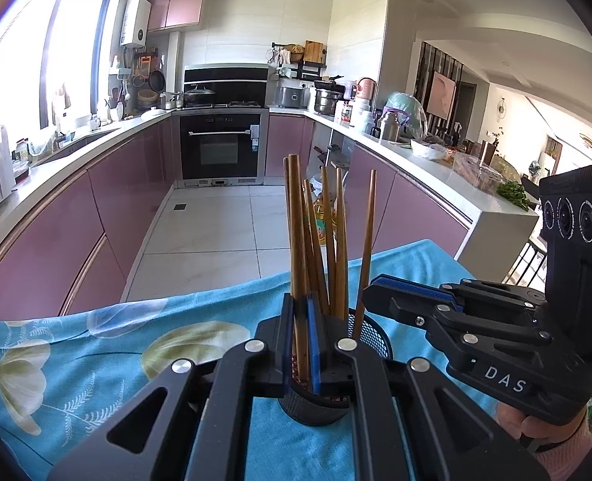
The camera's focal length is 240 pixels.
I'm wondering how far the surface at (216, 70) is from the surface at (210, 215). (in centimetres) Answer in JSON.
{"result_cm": 157}
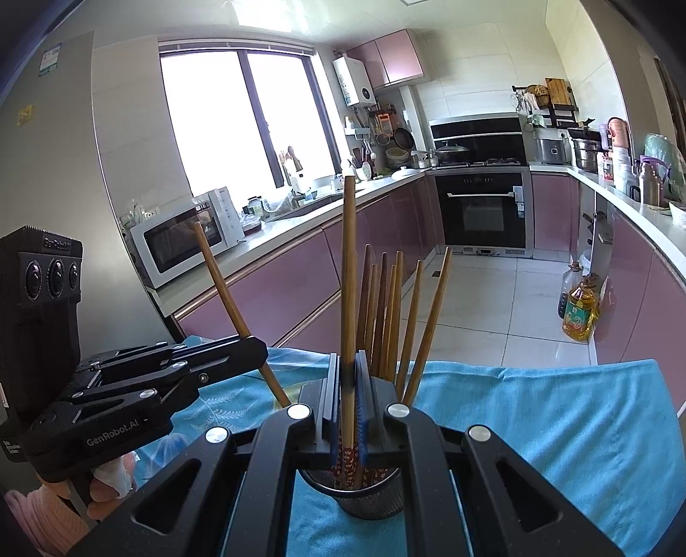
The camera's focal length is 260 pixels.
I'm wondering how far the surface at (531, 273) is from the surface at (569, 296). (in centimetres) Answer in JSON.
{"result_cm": 74}
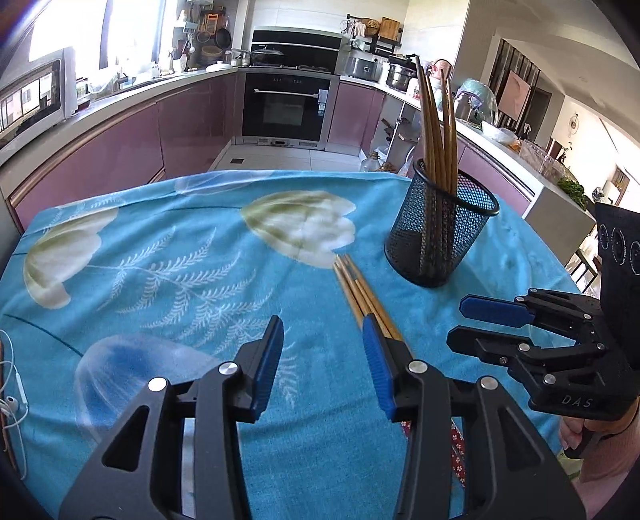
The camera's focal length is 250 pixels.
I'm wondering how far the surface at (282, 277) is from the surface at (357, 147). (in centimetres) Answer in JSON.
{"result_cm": 240}
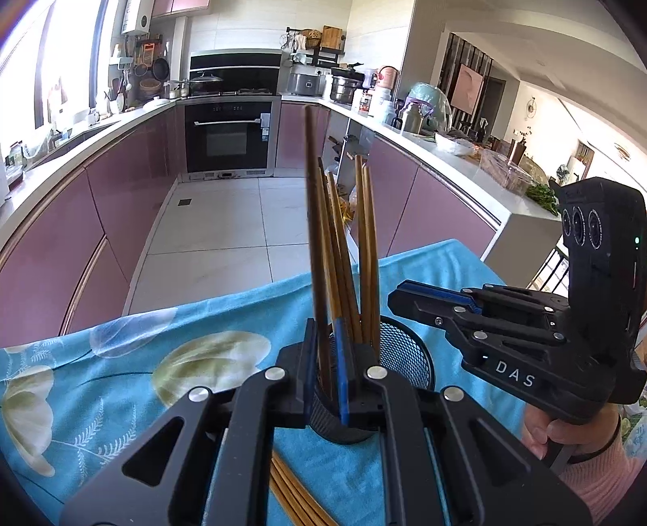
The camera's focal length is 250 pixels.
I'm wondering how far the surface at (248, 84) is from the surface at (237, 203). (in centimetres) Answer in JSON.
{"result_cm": 124}
